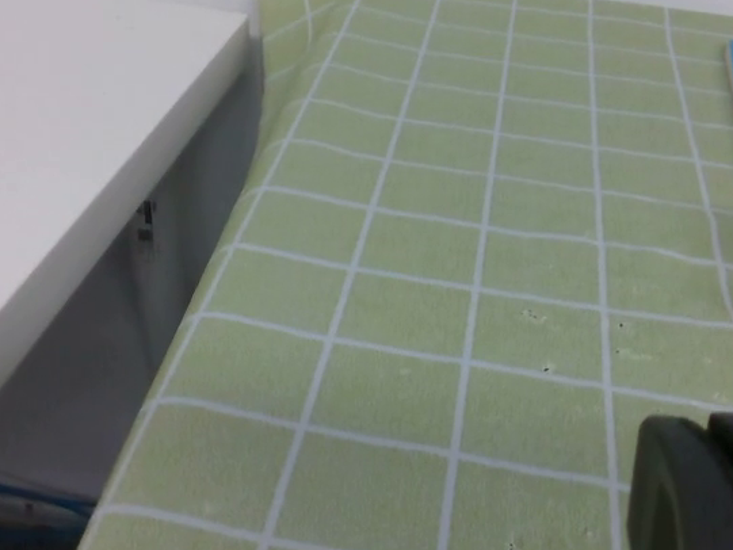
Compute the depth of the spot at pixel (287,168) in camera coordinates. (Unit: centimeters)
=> 37.0 cm
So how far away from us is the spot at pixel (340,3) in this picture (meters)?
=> 0.524 m
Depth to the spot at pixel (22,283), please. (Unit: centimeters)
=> 35.4 cm
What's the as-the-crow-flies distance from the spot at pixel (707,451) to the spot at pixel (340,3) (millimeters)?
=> 471 mm
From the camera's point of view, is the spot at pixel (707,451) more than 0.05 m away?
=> yes
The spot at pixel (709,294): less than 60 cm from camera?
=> yes
